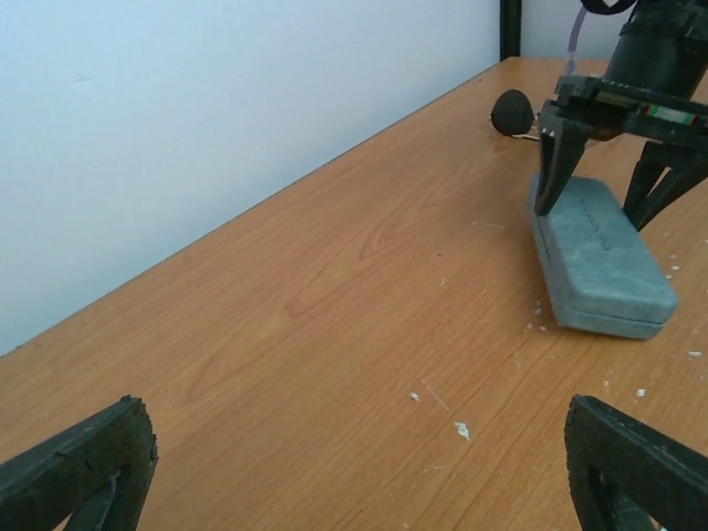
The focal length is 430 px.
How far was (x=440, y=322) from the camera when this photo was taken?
0.335m

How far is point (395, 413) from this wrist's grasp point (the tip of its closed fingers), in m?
0.199

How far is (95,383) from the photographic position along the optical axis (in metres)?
0.361

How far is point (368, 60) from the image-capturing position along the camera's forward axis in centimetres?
63.6

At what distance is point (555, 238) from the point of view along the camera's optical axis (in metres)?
0.312

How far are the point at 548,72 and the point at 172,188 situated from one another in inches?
24.34

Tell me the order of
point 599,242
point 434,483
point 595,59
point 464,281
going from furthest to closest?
1. point 595,59
2. point 464,281
3. point 599,242
4. point 434,483

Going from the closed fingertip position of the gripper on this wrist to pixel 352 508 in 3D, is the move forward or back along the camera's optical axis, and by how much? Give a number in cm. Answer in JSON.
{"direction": "forward", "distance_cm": 14.7}

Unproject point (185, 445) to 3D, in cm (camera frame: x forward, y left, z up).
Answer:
(29.6, 11.4, -12.3)

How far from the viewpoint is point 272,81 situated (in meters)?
0.544

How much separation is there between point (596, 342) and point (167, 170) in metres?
0.459

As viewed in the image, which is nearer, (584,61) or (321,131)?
(321,131)

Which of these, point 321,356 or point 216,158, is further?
point 216,158

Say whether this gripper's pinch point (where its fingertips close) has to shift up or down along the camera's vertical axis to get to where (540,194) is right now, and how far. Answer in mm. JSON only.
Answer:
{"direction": "up", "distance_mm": 91}

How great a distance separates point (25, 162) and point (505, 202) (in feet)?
1.535

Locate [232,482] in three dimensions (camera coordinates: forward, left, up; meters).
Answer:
(0.268, 0.073, -0.135)

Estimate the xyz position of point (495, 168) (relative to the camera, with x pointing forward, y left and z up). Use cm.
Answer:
(50.1, -16.8, 11.4)

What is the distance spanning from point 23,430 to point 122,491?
34.1 centimetres

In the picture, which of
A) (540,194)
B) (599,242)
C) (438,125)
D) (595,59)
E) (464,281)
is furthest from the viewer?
(595,59)

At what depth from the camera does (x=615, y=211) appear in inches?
12.97

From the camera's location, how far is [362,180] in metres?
0.545

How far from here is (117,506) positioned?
0.269 feet

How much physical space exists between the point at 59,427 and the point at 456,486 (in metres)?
0.300

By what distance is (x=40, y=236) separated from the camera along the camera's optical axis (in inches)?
17.09

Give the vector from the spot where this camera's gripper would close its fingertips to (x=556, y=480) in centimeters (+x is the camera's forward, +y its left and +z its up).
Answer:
(13.5, -11.0, -8.0)

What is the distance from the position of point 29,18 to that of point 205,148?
193mm

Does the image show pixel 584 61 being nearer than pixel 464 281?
No
